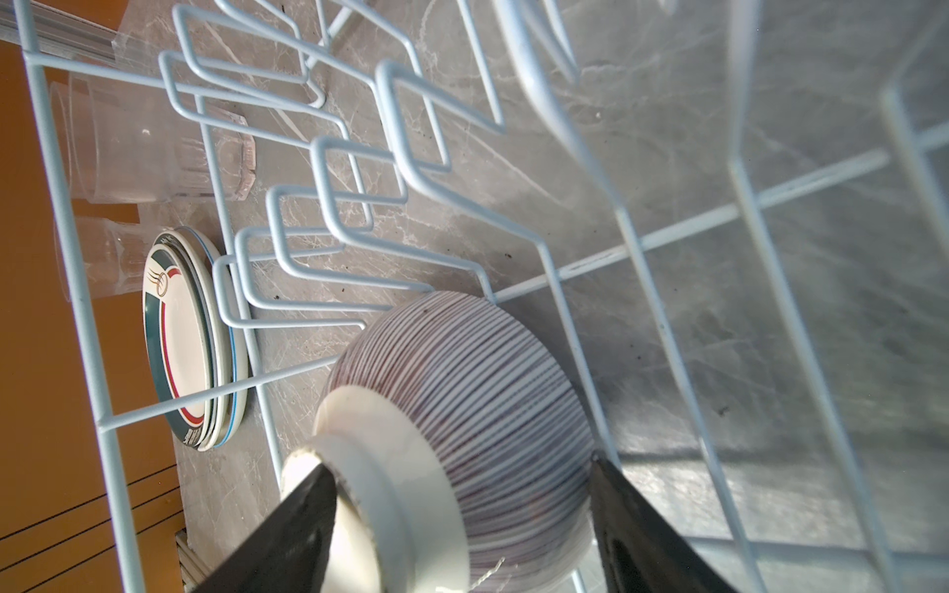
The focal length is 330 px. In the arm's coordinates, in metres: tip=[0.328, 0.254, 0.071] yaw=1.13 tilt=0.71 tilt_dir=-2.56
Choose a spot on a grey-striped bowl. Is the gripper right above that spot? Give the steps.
Grey-striped bowl: pixel (462, 369)
Going straight down, the gripper lands at: (459, 477)
Error right in the image ≈ -0.002 m
Error up in the image ≈ 0.029 m
Image right, in the arm's axes = (cos(yaw), sin(yaw)) = (cos(1.13), sin(1.13)) = (0.427, 0.904)
Image up, in the arm's axes = (-sin(yaw), cos(yaw)) = (-0.904, 0.427)
Move = error right × image right + error up × image up = -0.002 × (0.427, 0.904) + 0.029 × (-0.904, 0.427) = (-0.027, 0.011) m
New position = tip + move = (0.328, 0.254) + (-0.027, 0.011) = (0.301, 0.265) m
Length of the move = √((-0.027)² + 0.011²) = 0.029 m
Lined up (within 0.02 m)? 0.029 ≥ 0.02, so no
